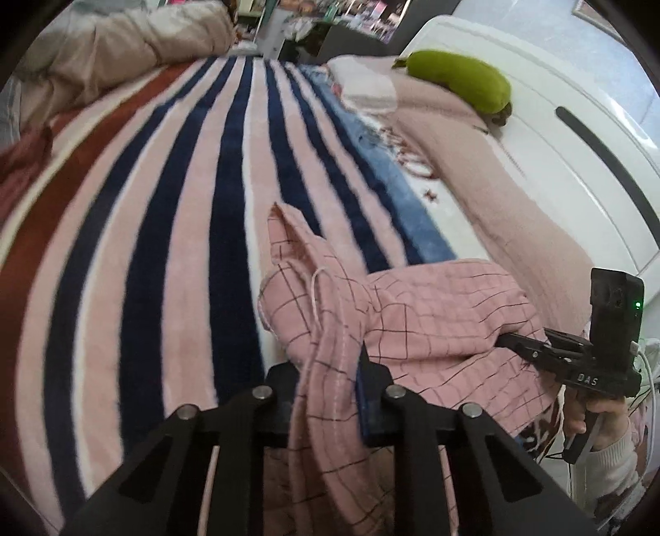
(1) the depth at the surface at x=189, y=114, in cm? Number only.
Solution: 30.7
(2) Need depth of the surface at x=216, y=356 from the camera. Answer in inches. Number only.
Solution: 5.7
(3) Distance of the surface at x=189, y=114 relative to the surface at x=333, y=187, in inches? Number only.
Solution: 11.2
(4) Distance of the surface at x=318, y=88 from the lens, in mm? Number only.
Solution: 605
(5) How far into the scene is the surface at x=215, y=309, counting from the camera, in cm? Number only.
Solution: 16.1
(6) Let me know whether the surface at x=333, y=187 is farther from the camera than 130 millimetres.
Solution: yes
